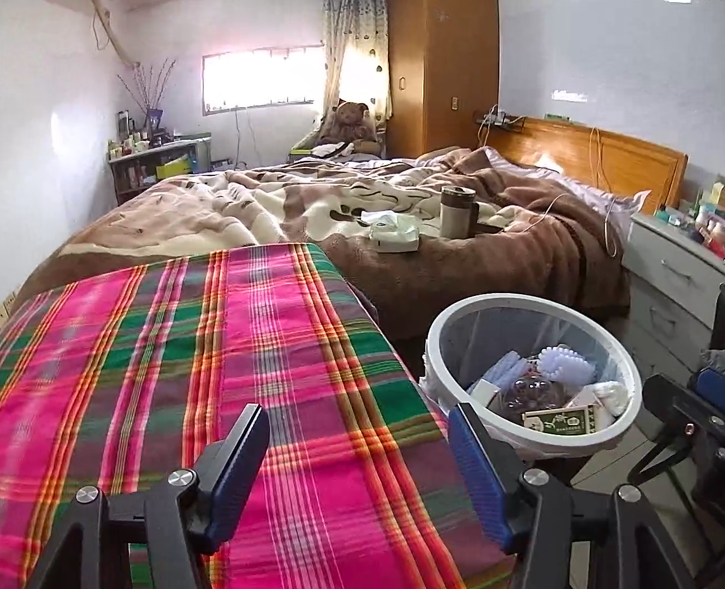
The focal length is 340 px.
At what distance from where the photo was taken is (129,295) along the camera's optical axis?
1.353ft

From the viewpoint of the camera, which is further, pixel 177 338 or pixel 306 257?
pixel 306 257

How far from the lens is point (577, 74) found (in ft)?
4.078

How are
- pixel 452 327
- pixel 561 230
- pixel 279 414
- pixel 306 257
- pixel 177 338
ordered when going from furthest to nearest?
1. pixel 561 230
2. pixel 306 257
3. pixel 452 327
4. pixel 177 338
5. pixel 279 414

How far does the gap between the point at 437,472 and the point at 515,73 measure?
2349mm

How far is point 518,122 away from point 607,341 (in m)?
1.810

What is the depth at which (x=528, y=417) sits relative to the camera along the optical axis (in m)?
0.263

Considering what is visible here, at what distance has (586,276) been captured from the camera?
80.5 cm

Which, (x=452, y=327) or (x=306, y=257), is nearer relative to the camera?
(x=452, y=327)

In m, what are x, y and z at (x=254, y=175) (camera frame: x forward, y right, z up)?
(1.370, -0.459, 0.517)

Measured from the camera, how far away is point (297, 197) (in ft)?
3.152

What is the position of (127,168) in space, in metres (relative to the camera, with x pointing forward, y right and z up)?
(1.971, -1.710, 0.963)

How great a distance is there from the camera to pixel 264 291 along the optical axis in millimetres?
421

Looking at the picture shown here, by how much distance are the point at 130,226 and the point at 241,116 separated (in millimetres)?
2062

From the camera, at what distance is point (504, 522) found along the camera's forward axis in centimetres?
5.9

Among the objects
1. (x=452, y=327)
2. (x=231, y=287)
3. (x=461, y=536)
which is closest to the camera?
(x=461, y=536)

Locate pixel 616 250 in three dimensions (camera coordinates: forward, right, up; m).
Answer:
(0.791, 0.733, 0.143)

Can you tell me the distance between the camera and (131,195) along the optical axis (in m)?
2.044

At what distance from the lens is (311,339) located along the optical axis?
335 millimetres

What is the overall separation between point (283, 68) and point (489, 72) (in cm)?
155.6

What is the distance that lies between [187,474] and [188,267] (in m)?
0.472

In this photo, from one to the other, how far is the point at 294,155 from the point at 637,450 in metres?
2.576

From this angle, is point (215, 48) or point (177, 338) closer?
point (177, 338)
